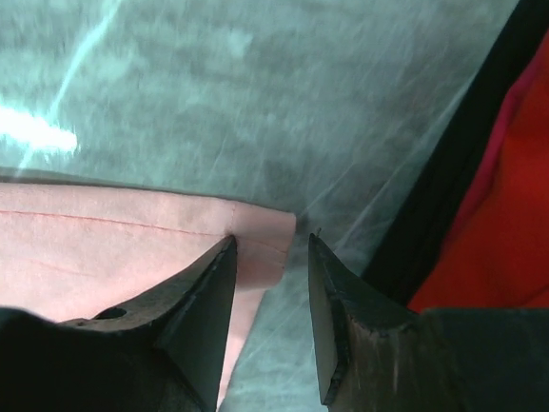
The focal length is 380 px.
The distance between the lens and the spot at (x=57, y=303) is 15.4 cm.
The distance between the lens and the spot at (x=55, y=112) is 12.0 cm.
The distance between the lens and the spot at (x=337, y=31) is 12.0 cm.
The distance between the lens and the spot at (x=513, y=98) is 11.6 cm.
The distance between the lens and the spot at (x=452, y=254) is 12.8 cm.
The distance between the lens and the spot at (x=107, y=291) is 15.4 cm.
